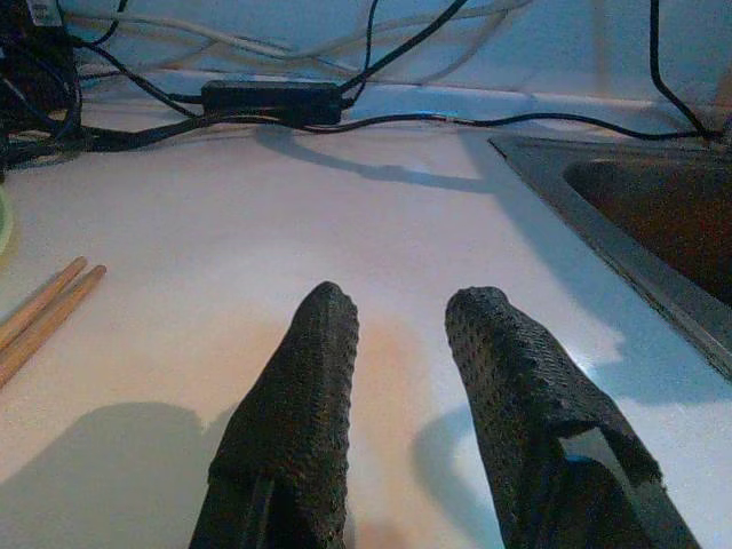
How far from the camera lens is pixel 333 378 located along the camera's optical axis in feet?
0.233

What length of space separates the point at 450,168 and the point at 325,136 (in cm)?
12.6

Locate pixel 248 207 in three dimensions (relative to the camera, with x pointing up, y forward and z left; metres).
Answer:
(0.040, 0.266, 0.071)

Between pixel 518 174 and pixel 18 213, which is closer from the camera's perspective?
pixel 18 213

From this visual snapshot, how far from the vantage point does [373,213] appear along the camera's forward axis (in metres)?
0.270

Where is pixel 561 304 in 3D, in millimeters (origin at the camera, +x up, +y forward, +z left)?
(-12, 192, -80)

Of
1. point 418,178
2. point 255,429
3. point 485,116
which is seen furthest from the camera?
point 485,116

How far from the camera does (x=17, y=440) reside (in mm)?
119

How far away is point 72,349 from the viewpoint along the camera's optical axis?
15.0cm

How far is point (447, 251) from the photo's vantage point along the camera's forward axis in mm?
231

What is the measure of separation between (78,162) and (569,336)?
0.330 m

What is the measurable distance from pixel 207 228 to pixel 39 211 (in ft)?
0.310

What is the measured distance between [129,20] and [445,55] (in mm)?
321

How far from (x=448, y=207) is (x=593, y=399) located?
231 millimetres

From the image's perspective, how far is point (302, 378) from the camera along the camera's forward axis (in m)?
0.070

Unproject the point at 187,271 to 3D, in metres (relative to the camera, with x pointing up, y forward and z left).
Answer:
(0.002, 0.198, 0.079)

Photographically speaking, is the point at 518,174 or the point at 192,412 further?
the point at 518,174

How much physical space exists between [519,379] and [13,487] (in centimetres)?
11.8

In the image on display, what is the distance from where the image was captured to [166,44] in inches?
18.20

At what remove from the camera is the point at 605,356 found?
0.164 metres

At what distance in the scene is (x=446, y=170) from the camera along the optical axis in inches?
14.03

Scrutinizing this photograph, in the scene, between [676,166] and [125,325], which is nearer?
[125,325]

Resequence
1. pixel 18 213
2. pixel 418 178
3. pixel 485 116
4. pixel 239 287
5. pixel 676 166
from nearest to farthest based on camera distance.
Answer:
1. pixel 239 287
2. pixel 18 213
3. pixel 418 178
4. pixel 676 166
5. pixel 485 116
